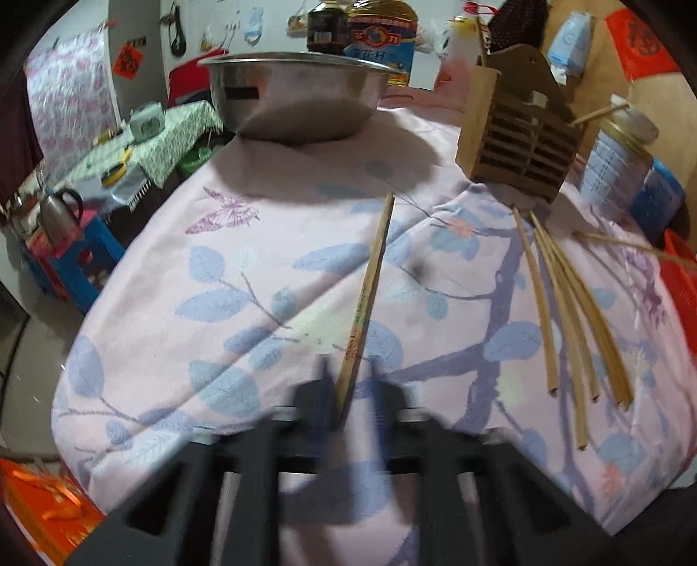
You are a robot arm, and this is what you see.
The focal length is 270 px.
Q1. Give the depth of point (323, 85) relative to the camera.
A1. 20.5 cm

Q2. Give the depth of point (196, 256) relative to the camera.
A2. 16.8 cm

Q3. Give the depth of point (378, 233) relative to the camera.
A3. 19.4 cm

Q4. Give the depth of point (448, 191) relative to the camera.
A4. 24.5 cm

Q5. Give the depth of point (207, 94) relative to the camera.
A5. 154.1 cm

